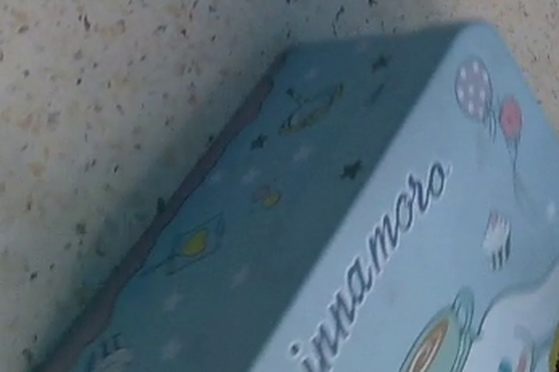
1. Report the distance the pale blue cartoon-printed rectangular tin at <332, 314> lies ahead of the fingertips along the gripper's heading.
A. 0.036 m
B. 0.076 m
A. 0.036 m
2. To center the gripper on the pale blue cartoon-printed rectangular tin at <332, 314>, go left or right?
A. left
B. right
B. right
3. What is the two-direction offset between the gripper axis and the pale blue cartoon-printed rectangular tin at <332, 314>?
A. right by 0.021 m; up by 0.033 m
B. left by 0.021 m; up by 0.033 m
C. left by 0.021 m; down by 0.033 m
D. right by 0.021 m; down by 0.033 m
D. right by 0.021 m; down by 0.033 m
